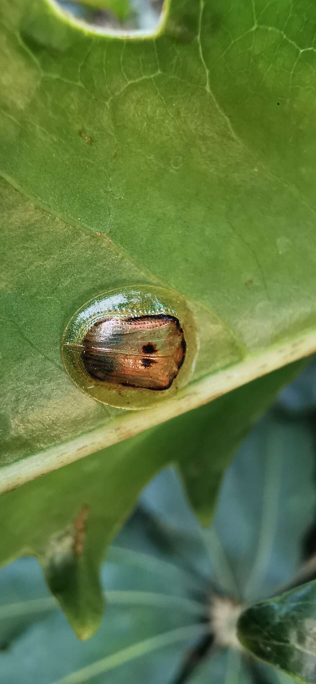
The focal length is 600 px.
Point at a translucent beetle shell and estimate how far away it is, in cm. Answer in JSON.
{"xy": [130, 346], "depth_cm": 5.5}
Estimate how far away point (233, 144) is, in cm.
4.1
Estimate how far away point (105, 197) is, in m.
0.042
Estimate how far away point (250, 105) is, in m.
0.040
